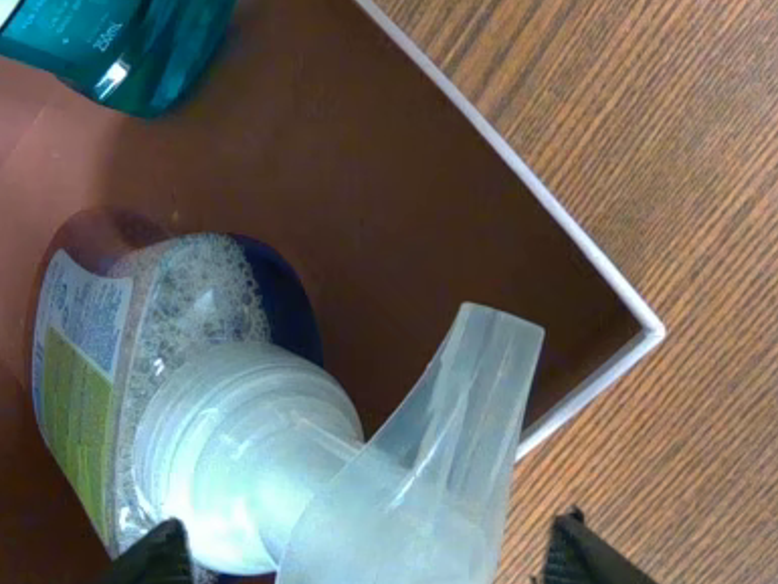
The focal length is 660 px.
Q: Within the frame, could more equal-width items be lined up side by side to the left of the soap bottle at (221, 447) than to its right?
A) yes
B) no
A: B
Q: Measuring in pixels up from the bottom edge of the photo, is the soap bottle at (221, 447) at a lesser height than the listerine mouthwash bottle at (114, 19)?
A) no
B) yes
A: B
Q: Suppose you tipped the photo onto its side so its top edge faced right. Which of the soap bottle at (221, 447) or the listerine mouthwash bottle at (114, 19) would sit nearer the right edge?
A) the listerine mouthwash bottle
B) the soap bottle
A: A
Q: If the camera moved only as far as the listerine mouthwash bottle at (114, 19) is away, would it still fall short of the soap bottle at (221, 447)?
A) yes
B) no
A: B
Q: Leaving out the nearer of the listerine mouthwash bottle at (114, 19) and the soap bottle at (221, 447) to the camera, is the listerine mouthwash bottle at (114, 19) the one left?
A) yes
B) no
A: A
